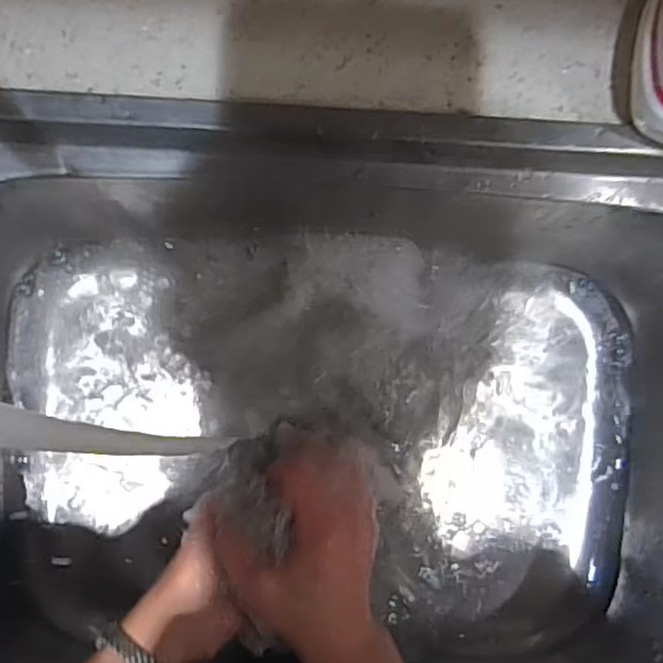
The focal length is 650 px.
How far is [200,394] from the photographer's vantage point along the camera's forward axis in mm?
518

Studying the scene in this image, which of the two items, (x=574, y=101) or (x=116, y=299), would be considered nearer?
(x=574, y=101)

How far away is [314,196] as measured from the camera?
1.598 feet

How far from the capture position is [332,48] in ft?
1.238

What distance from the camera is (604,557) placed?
1.732 feet

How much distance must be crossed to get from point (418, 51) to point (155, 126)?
0.146 metres

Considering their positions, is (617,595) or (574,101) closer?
(574,101)

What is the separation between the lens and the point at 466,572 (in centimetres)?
52.4

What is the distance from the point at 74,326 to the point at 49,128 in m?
0.191

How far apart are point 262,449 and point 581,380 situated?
0.299 m

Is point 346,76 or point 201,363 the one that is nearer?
point 346,76

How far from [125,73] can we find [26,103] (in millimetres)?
54

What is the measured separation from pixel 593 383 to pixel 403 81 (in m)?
0.294

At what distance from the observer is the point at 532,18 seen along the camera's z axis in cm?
38.7

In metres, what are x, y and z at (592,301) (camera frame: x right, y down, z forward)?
(0.210, -0.017, 0.546)

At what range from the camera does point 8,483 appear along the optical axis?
1.613ft

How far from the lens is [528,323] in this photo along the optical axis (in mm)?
547

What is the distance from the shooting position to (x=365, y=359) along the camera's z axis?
0.504 m

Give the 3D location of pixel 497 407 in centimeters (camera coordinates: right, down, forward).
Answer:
(13.8, 7.0, 55.0)

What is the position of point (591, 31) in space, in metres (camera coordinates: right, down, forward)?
(0.139, -0.155, 0.389)

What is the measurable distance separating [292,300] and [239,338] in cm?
5.1
